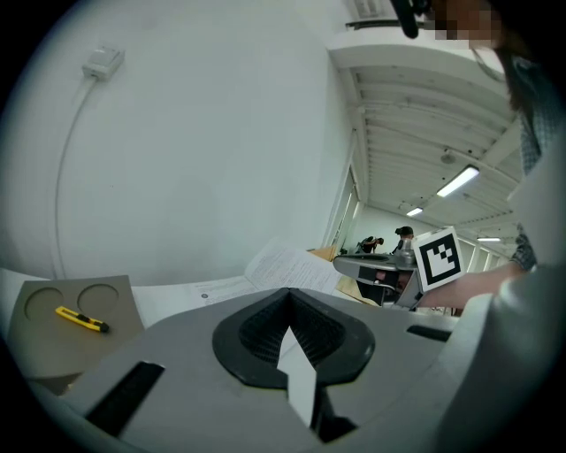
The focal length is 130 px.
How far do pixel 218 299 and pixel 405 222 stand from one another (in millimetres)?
5718

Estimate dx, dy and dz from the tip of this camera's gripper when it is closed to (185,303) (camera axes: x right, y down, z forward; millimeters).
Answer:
(-227, 117, 116)

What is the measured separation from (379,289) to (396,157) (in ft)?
9.233

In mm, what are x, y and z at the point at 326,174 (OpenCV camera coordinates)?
(374, -461, 1157)

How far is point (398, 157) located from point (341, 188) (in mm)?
1528

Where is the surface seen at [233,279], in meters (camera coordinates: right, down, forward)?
(-0.158, 0.165, 0.373)

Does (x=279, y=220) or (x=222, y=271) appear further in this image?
(x=279, y=220)

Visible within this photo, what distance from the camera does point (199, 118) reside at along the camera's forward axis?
0.967 ft

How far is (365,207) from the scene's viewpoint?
4.748 metres

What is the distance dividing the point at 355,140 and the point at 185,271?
90.48 inches

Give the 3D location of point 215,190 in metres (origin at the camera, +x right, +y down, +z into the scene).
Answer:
(-0.245, -0.119, 0.424)

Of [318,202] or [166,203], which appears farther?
[318,202]

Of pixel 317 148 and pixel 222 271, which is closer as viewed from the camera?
pixel 222 271

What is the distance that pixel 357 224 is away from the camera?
4747 mm

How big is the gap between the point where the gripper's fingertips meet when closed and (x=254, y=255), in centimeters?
61.2

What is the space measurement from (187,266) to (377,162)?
326.2cm

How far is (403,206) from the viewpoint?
11.689ft

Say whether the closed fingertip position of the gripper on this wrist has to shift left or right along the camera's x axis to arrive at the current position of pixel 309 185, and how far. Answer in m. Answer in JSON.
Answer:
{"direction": "right", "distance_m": 0.169}

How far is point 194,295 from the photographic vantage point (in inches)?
10.05

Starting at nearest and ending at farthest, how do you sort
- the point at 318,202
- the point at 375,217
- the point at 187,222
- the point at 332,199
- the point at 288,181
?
the point at 187,222 → the point at 288,181 → the point at 318,202 → the point at 332,199 → the point at 375,217

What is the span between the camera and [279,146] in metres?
0.595

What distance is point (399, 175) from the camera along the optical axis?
2.339 m

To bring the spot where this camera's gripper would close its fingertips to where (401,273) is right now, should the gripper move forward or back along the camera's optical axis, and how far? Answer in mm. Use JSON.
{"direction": "forward", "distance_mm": 38}

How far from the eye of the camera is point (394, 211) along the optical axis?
161.90 inches

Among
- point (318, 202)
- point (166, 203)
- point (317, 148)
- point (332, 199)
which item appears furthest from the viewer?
point (332, 199)

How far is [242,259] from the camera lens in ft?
2.049

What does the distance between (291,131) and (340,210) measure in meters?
2.596
